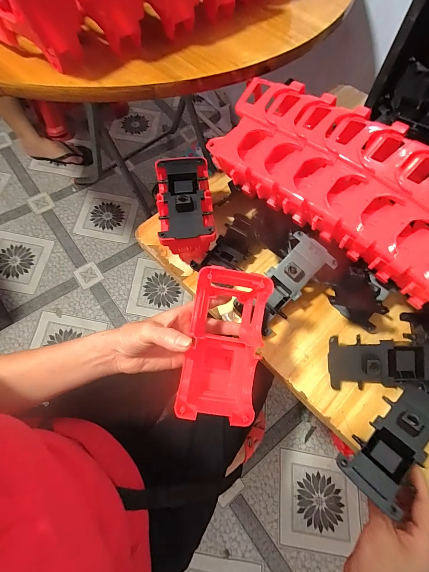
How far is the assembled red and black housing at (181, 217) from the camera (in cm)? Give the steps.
Opposite edges: (182, 157), (189, 264)
Physical span: about 16.5 cm
Span in pixels = sqrt((189 - 182)^2 + (264 - 157)^2) = 107 px
Focal length: about 280 px
Distance from the camera = focal length * physical span / span in pixels = 280 * 16.5 / 107 = 43.2 cm
